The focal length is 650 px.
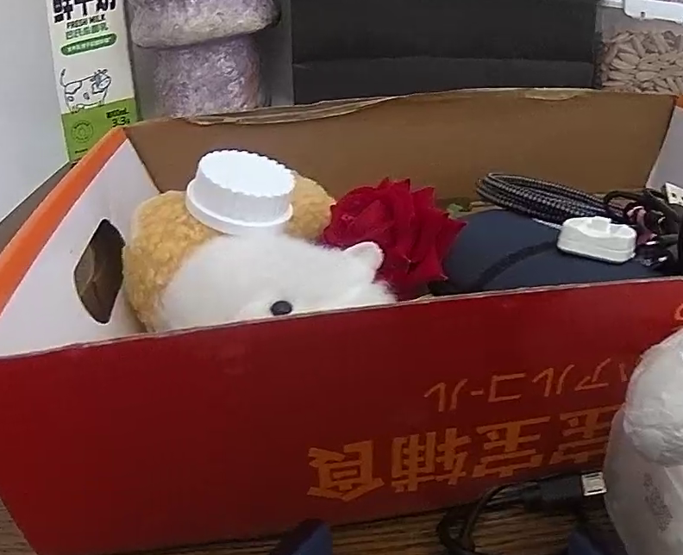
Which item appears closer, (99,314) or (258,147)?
(99,314)

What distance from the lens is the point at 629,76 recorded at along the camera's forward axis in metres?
0.520

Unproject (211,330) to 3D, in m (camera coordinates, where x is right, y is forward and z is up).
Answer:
(-0.027, 0.131, -0.010)

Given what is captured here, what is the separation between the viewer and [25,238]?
0.195 m

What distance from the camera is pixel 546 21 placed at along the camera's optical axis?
0.496 m

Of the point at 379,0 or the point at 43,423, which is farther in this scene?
the point at 379,0

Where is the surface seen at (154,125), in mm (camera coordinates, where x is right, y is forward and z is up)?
(-102, 332, 83)

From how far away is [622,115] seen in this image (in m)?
0.351

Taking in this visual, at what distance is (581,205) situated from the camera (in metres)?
0.277

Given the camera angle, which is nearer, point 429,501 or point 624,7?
point 429,501

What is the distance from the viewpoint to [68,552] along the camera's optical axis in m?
0.163

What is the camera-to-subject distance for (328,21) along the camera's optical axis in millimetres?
506

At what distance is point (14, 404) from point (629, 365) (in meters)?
0.150

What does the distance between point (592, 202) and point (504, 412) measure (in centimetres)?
17.2

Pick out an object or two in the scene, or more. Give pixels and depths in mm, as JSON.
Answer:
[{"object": "red box", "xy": [199, 440], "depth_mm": 146}, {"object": "plush toy", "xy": [234, 268], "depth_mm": 213}]

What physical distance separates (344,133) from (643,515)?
0.262 meters

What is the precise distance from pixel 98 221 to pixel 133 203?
0.049 m

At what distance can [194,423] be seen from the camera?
0.469 ft
